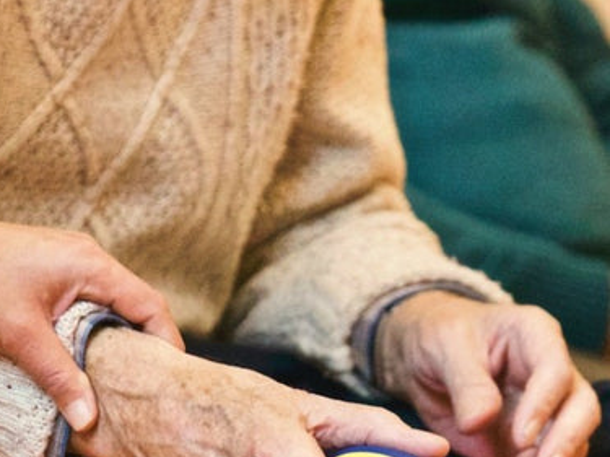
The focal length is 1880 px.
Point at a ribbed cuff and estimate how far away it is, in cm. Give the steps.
Pixel: (381, 311)
Opposite edges: (352, 353), (446, 280)
Size in pixels = sqrt((446 - 352)**2 + (353 - 280)**2) = 119 px
Actual size ~ 6.8 cm
Depth = focal length * actual size / size in pixels = 1880 * 6.8 / 119 = 107.4 cm
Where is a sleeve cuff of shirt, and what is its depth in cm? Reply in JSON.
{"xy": [57, 448], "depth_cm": 89.2}
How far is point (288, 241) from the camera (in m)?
1.142
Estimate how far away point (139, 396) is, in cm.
88.1
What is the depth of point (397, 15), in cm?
146.1
